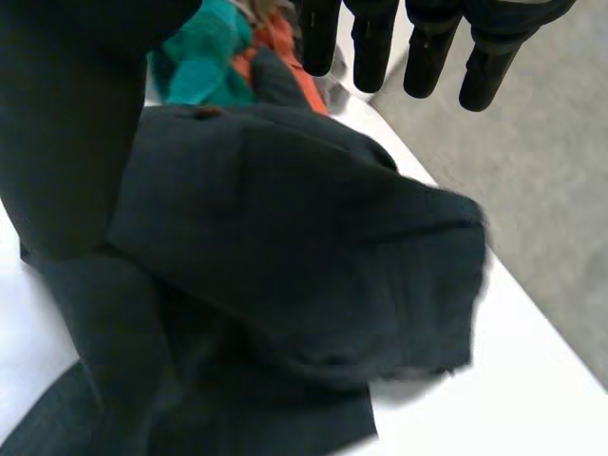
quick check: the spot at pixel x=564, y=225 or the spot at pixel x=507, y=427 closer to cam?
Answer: spot at pixel x=507, y=427
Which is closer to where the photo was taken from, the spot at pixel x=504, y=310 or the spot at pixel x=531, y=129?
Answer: spot at pixel x=504, y=310
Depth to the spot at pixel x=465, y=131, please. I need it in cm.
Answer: 76.2
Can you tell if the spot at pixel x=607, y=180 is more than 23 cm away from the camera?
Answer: yes
